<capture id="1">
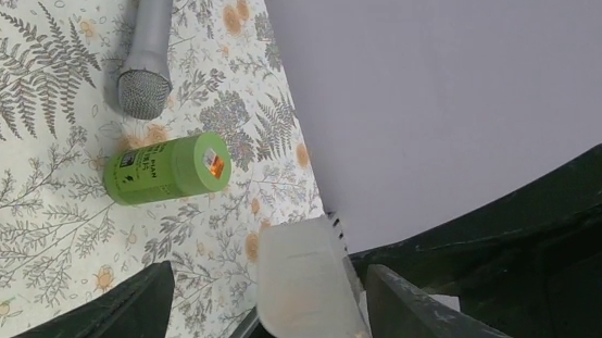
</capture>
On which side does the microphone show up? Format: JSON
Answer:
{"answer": "left"}
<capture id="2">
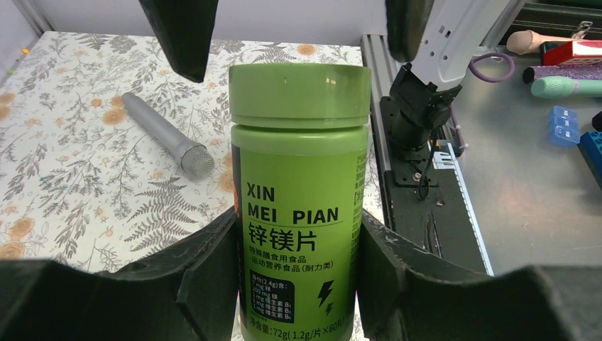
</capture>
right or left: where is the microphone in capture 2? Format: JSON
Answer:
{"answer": "left"}
